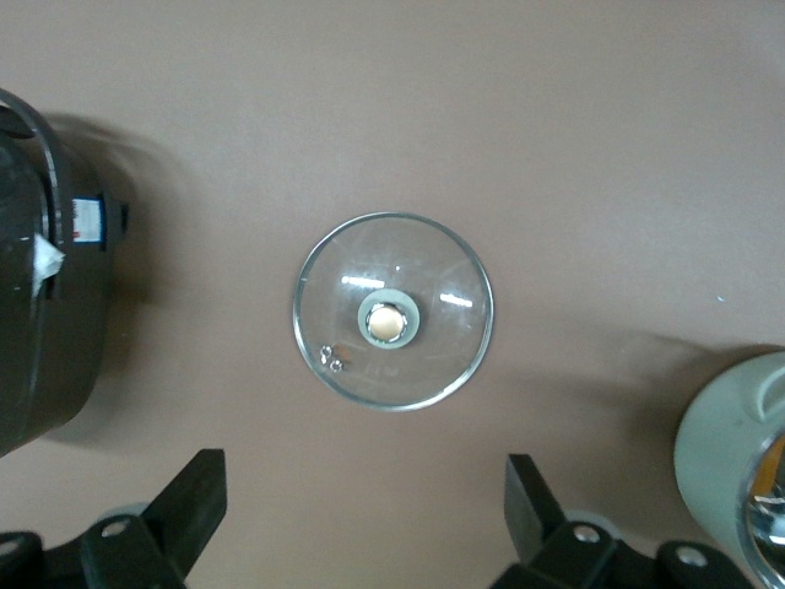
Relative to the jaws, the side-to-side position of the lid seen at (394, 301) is 7 millimeters right.
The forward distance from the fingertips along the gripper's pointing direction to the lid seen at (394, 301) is 375 millimeters.
